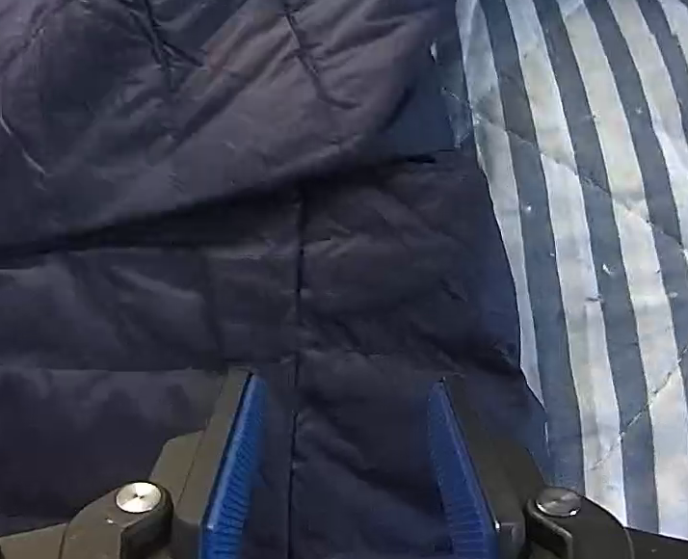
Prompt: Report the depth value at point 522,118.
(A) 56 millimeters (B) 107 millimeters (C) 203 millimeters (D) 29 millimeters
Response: C

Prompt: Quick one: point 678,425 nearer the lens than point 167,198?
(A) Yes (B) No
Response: A

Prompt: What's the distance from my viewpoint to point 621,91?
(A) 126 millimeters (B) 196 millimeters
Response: B

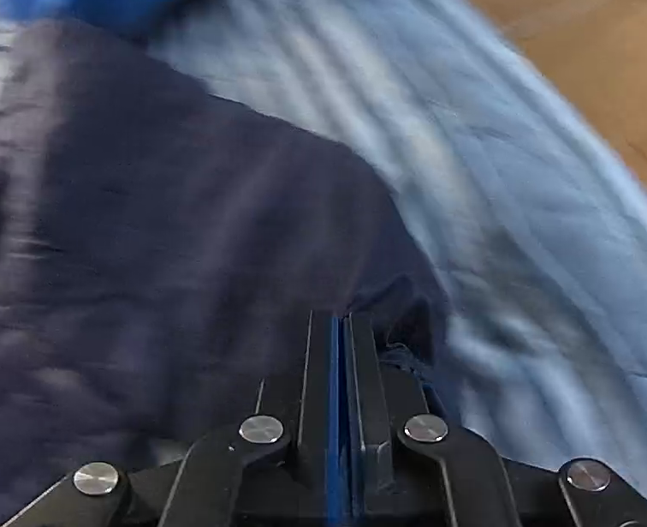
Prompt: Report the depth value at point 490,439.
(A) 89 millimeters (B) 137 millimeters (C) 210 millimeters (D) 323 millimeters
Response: C

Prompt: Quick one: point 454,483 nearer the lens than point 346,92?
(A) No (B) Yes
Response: B

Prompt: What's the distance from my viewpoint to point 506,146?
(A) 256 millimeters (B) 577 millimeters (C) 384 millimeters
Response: A

